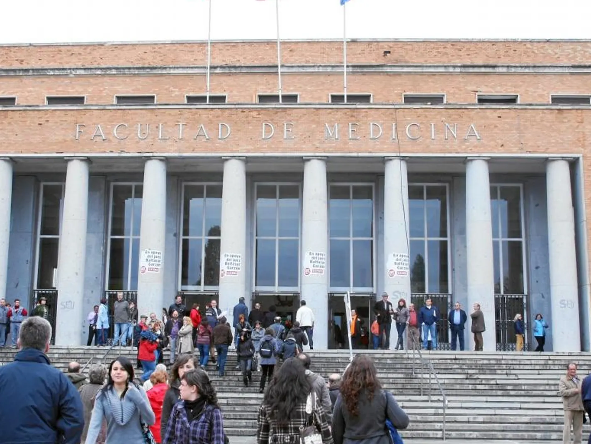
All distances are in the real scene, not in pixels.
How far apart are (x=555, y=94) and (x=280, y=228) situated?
36.0ft

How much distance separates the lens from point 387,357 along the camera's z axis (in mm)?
21256

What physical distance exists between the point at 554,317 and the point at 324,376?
850 cm

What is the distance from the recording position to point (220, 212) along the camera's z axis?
28.9m

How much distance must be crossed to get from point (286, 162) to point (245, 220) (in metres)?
2.47

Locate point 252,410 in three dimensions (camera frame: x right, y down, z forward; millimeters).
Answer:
(-886, 3864, 17142)

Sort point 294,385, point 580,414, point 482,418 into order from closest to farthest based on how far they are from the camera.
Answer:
point 294,385, point 580,414, point 482,418

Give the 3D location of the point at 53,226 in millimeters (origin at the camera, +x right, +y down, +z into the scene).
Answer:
(-8433, 145, 28988)

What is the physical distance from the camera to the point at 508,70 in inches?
1190

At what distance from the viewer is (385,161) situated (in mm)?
26079

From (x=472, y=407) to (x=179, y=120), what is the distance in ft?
43.3

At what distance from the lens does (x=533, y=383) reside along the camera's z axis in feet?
64.3

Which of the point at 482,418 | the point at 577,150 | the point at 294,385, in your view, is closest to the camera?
the point at 294,385

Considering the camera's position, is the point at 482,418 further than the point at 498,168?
No

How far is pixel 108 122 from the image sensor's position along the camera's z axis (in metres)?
26.1

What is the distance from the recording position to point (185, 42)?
31.4 metres

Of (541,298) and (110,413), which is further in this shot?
(541,298)

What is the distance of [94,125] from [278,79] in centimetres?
687

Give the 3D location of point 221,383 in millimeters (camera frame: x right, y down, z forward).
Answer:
(-1692, 3706, 19125)

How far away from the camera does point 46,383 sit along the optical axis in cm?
521

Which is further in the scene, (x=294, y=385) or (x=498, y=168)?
(x=498, y=168)

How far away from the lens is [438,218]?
28669 millimetres

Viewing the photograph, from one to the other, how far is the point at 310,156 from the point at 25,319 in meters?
20.5
